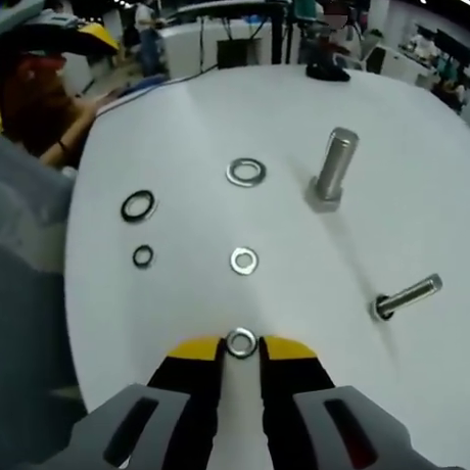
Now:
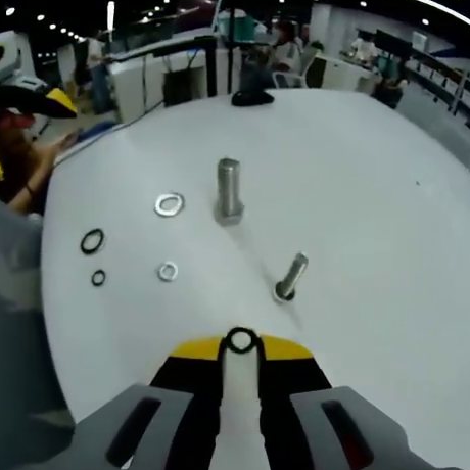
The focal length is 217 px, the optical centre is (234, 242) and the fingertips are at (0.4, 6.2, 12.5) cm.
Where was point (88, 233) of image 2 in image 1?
[133, 194]
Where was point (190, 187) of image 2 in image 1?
[272, 156]
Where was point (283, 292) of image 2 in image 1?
[383, 310]
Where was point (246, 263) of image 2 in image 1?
[343, 262]
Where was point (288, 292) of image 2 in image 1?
[389, 311]
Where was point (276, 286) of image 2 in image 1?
[377, 299]
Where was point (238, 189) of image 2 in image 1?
[346, 169]
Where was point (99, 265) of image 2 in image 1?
[146, 237]
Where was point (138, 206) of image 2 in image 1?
[203, 169]
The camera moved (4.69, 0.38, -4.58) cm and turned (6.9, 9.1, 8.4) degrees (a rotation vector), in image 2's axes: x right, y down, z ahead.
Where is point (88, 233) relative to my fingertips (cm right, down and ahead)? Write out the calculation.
In image 1: (133, 194)
Lens distortion: too large to triangulate
Depth ≈ 21.8 cm
Right of the camera ≈ -17.5 cm
Down from the camera ≈ -1.1 cm
Offset = (right, down, depth) − fingertips = (-17.5, -1.1, 21.8) − (0.4, 6.2, 12.5) = (-17.9, -7.3, 9.3) cm
Is that point where the fingertips would close? no
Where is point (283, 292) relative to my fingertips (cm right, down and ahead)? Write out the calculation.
In image 1: (383, 310)
Lens distortion: too large to triangulate
Depth ≈ 17.0 cm
Right of the camera ≈ 4.0 cm
Down from the camera ≈ 4.1 cm
Offset = (right, down, depth) − fingertips = (4.0, 4.1, 17.0) − (0.4, 6.2, 12.5) = (3.6, -2.1, 4.5) cm
Is that point where the fingertips would close? no
